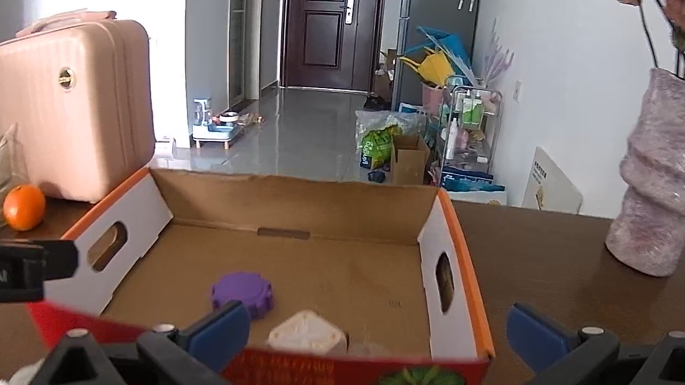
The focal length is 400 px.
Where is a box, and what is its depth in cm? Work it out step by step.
Location: (409, 157)
Endpoints: (390, 160), (427, 160)
Span in pixels = 427 - 390 = 37 px
True span: about 20.5 cm
Depth = focal length * true span / span in pixels = 400 * 20.5 / 37 = 221.6 cm
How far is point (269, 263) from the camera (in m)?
0.381
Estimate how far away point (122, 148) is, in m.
0.433
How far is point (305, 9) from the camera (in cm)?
414.8
